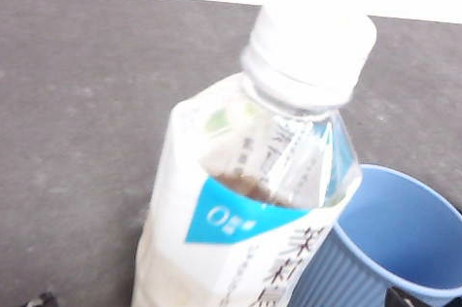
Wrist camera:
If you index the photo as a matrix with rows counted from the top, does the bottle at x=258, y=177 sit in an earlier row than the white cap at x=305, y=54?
no

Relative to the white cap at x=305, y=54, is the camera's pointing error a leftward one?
yes

